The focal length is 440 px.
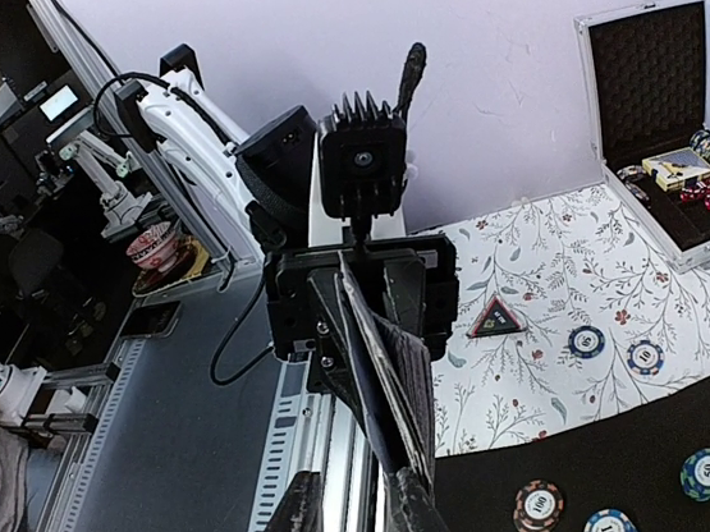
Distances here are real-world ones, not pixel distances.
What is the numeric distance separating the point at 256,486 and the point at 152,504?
0.169 meters

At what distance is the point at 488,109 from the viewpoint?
57.1 centimetres

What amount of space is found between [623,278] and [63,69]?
36.93 inches

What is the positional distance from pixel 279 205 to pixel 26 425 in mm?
857

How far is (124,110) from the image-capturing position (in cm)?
37.0

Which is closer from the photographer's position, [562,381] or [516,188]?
[562,381]

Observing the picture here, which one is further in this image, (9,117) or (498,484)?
(9,117)

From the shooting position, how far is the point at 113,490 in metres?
0.512

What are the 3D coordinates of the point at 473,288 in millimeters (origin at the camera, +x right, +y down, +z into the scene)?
(148, 28, 528)

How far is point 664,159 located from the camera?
0.490 m

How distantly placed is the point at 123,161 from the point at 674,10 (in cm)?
129.8

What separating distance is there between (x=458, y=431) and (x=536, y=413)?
0.260 ft

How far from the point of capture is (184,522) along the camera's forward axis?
1.432ft

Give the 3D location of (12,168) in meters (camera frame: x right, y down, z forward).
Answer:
(-2.935, -0.837, 2.869)

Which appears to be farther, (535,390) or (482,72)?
(482,72)

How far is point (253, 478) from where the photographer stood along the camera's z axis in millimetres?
451

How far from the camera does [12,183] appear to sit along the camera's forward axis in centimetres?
278.6

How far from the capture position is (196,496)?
1.507 ft

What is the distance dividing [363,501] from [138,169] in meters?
1.213

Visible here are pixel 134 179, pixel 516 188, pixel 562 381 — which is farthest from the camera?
pixel 134 179

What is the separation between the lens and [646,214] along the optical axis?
44.8cm

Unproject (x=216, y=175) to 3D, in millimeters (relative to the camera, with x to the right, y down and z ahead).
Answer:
(-120, -78, 362)

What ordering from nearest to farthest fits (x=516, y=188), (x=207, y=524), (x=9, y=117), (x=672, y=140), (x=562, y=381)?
(x=562, y=381) → (x=207, y=524) → (x=672, y=140) → (x=516, y=188) → (x=9, y=117)
